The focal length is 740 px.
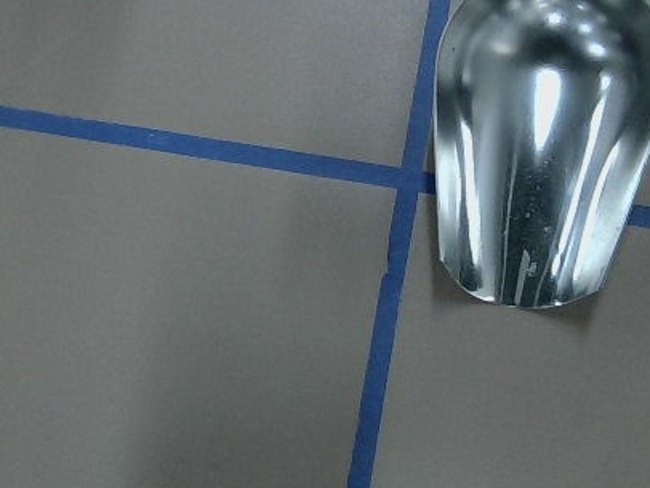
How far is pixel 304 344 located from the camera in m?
0.33

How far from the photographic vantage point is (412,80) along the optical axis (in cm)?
34.0

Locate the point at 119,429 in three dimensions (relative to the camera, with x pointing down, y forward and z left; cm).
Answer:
(8.0, 33.4, 8.8)

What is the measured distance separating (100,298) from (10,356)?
46mm

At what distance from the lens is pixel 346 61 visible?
0.34 metres

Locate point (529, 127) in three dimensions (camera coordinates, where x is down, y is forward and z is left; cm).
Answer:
(-4.9, 30.2, -8.5)

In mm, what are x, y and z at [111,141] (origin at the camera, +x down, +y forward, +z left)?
(-48, 351, 99)

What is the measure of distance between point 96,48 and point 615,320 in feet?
0.89

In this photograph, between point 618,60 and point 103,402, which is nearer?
point 618,60

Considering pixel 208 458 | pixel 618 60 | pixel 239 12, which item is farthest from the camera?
pixel 239 12

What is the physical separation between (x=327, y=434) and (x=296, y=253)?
7.9 centimetres

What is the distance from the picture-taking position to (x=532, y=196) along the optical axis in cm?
30.4

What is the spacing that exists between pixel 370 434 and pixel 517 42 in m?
0.18

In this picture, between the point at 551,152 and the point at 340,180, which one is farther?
the point at 340,180

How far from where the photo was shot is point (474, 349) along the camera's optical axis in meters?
0.32

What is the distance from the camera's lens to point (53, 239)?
0.35 m

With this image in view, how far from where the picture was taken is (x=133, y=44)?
1.167ft

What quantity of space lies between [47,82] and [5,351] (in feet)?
0.41

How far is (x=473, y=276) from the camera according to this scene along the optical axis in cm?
31.5

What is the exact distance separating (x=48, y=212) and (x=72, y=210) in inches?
0.44

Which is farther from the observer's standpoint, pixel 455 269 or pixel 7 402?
pixel 7 402

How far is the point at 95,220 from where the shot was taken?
34.7cm

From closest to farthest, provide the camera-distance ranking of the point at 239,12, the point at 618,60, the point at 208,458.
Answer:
the point at 618,60, the point at 208,458, the point at 239,12
